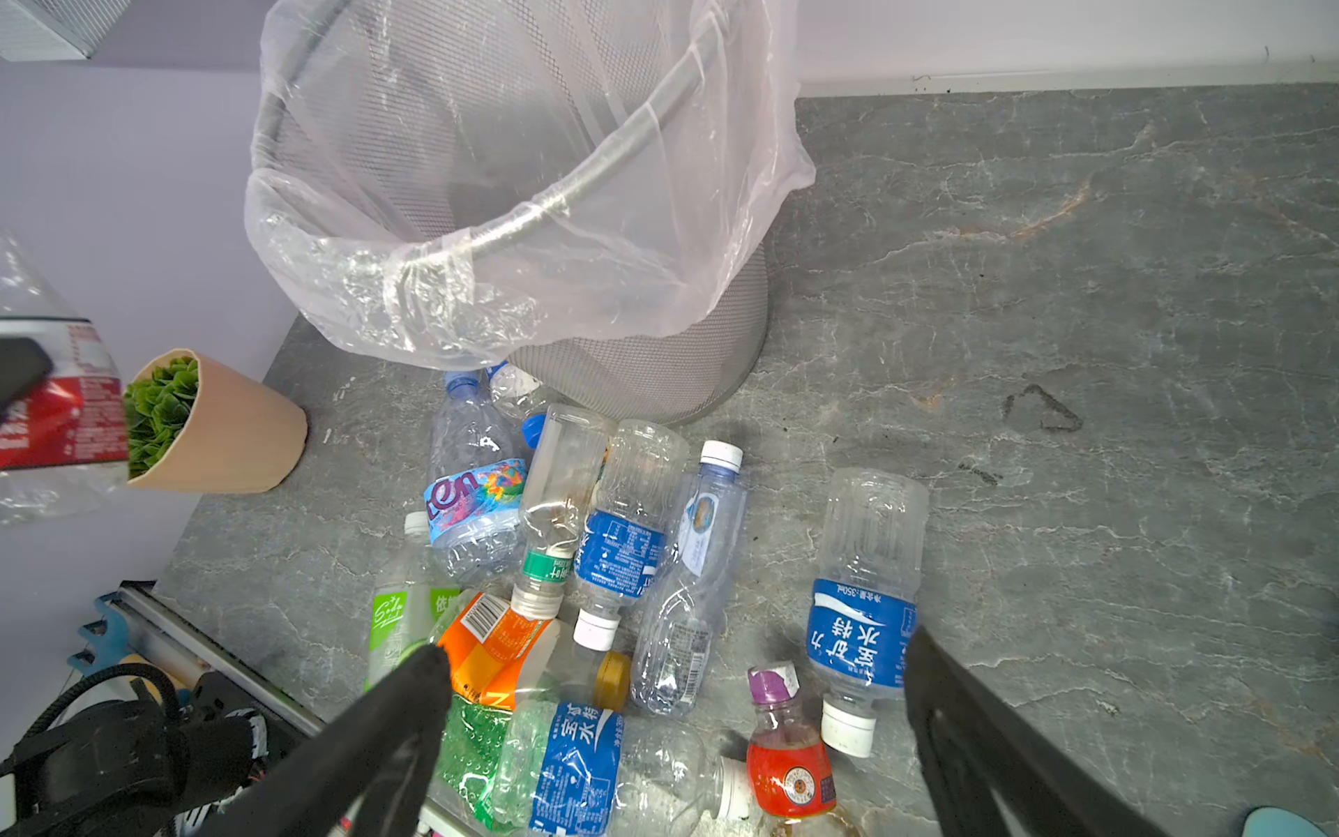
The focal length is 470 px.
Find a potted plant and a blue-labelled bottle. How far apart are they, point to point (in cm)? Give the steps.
Potted plant: pixel (216, 431), depth ≈ 47.2 cm
Blue-labelled bottle: pixel (862, 614), depth ≈ 28.8 cm
Difference in the image plane ≈ 58.5 cm
Depth difference = 47.2 − 28.8 = 18.4 cm
Straight-line distance = √(difference in the image plane² + depth difference²) = √(58.5² + 18.4²) = 61.3 cm
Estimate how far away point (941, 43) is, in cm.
45.9
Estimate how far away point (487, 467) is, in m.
0.43
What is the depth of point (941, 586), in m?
0.33
